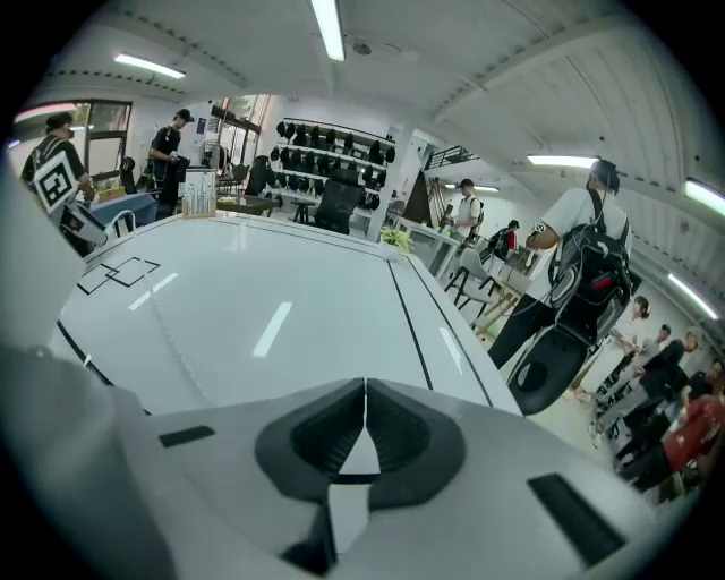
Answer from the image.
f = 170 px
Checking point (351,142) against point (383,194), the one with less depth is point (351,142).
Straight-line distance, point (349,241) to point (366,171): 2.69 meters.
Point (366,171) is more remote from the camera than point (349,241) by 1.96 meters.
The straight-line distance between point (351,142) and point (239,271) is 3.06 meters.
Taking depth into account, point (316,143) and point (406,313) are 3.27 meters apart.
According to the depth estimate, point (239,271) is 0.23 meters from the camera.
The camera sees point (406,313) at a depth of 0.26 meters.
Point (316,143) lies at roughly 2.19 meters from the camera.
